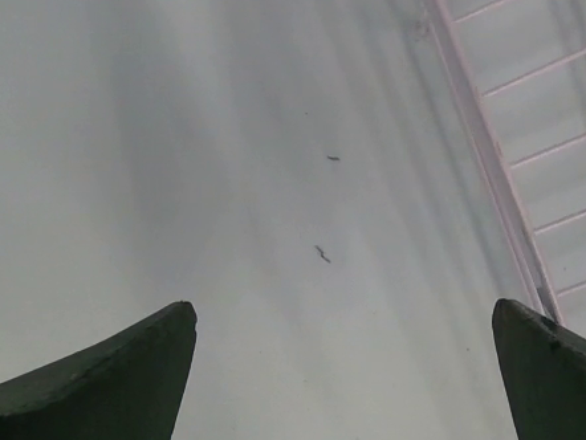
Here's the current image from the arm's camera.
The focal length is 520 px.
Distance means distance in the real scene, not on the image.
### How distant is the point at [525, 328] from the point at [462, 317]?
127 millimeters.

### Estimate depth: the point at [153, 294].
247 millimeters.

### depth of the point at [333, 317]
243 millimeters.

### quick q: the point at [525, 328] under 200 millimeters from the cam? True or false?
True.

